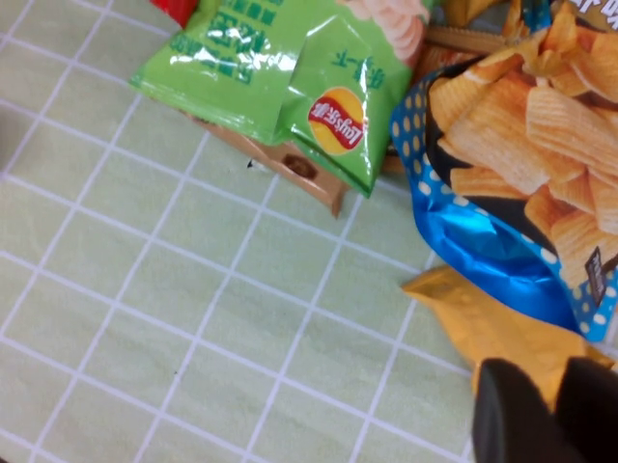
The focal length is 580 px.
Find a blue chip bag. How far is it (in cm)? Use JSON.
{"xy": [519, 227], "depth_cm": 23.7}
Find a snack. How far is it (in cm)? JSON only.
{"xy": [312, 74], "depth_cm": 28.4}
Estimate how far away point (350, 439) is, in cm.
29.2
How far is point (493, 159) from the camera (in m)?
0.249
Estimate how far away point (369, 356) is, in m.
0.303
